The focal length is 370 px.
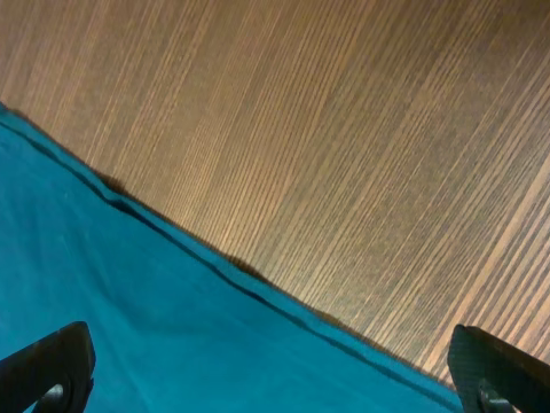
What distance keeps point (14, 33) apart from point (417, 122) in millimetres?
337

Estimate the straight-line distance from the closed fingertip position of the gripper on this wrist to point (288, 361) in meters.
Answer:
0.16

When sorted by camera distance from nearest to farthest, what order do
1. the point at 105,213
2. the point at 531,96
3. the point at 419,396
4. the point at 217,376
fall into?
the point at 531,96 → the point at 419,396 → the point at 217,376 → the point at 105,213

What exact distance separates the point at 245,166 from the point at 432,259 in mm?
129

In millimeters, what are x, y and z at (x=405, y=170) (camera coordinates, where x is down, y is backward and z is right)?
(-21, -214, 75)

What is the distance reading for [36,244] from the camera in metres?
0.31

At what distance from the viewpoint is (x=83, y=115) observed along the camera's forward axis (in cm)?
29.3

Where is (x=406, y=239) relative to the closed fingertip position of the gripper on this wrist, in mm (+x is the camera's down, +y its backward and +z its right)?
(-16, -120, 75)

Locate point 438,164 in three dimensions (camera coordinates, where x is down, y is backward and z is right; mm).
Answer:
(-24, -208, 92)

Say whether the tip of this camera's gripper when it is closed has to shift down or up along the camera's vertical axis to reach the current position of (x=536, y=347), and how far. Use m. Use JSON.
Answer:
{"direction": "down", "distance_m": 0.040}

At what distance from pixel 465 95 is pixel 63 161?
0.29 m

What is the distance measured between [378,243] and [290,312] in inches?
2.83

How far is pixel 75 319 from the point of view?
30.0cm

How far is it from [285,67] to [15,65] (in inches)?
9.64

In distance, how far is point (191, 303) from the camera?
0.865 feet

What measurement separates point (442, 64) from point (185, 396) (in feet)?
0.90

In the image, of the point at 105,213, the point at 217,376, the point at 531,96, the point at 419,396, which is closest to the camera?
the point at 531,96

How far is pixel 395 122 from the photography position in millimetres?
215

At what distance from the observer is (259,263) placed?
0.25 m

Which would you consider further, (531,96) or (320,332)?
(320,332)

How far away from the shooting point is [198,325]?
0.858 feet

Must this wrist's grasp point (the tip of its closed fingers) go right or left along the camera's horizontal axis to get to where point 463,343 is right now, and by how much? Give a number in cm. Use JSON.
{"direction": "right", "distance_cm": 4.5}

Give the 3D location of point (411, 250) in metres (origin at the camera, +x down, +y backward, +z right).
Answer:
(0.026, -0.214, 0.079)

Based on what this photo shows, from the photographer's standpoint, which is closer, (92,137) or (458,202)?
(458,202)

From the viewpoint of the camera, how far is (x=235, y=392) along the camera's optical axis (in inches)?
9.96

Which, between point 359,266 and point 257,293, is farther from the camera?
point 257,293

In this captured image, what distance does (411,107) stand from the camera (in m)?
0.21
